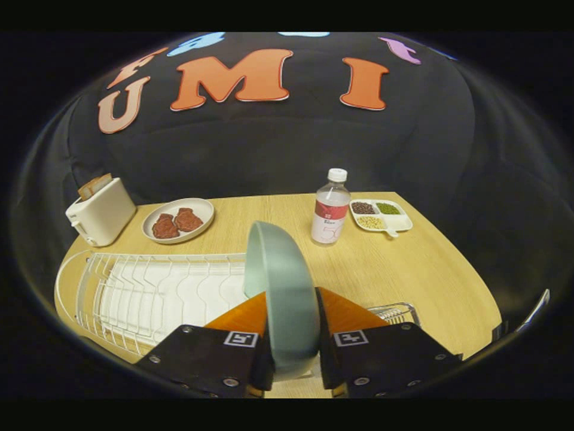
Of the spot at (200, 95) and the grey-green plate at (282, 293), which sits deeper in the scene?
the spot at (200, 95)
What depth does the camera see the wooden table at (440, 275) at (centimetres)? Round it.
30 centimetres
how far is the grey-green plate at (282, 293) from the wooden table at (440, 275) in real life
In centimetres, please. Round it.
40 centimetres
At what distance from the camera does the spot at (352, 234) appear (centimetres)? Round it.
43 centimetres
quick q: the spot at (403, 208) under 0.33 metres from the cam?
nope
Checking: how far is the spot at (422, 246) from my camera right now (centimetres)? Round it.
39 centimetres
